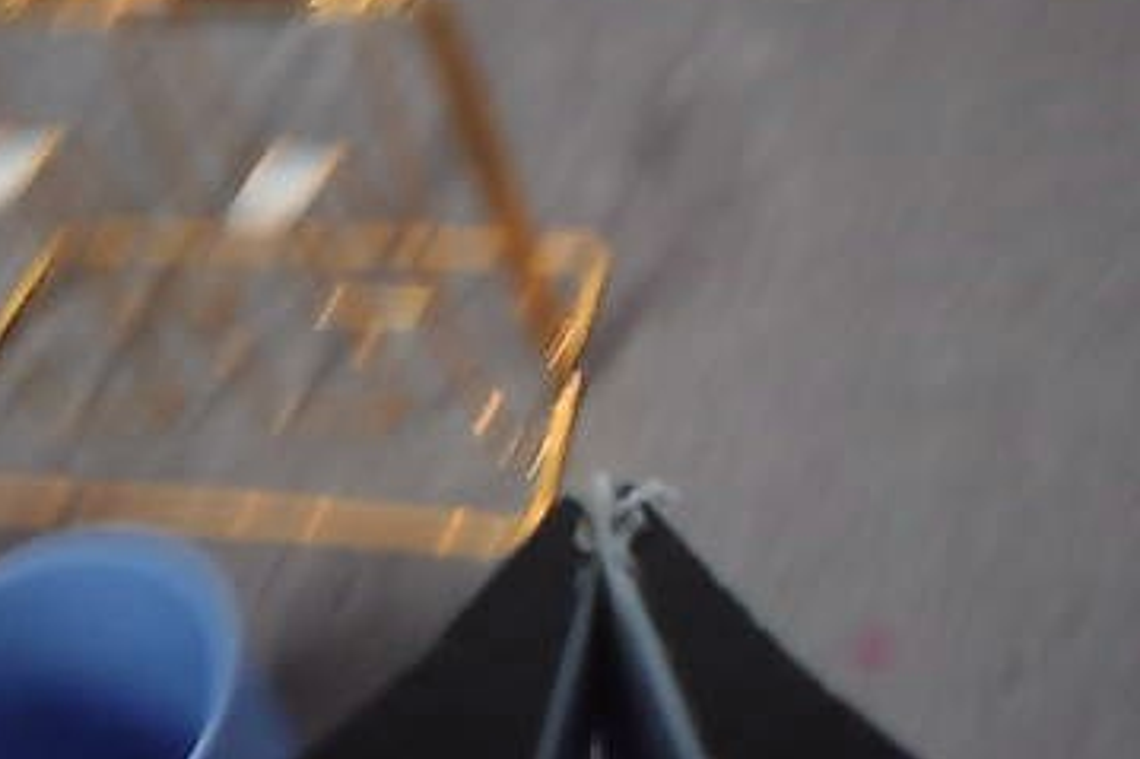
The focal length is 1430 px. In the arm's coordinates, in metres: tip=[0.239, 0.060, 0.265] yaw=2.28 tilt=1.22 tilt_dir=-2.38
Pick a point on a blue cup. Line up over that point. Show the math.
Blue cup: at (77, 668)
Going straight down, the gripper lands: below the image
Error right in the image ≈ -0.164 m
Error up in the image ≈ 0.119 m
Image right, in the arm's axes = (cos(yaw), sin(yaw)) = (cos(2.28), sin(2.28)) = (-0.651, 0.759)
Image up, in the arm's axes = (-sin(yaw), cos(yaw)) = (-0.759, -0.651)
Move = error right × image right + error up × image up = -0.164 × (-0.651, 0.759) + 0.119 × (-0.759, -0.651) = (0.016, -0.202) m
Target = tip + move = (0.239, 0.060) + (0.016, -0.202) = (0.255, -0.142) m
Distance to move = √(0.016² + (-0.202)²) = 0.203 m
Lined up to begin with (within 0.02 m)? 0.203 ≥ 0.02, so no
